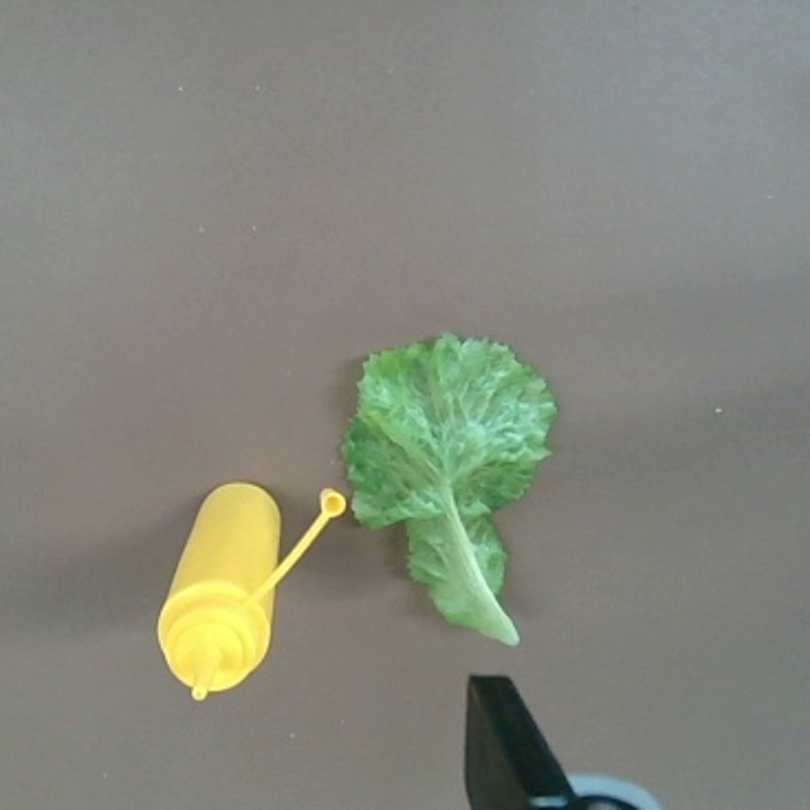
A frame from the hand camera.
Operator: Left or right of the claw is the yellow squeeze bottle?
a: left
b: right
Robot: a
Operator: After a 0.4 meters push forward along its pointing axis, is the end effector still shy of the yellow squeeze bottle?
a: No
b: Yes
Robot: a
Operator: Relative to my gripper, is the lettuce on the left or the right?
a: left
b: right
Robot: b
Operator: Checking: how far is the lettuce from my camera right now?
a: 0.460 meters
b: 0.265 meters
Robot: a
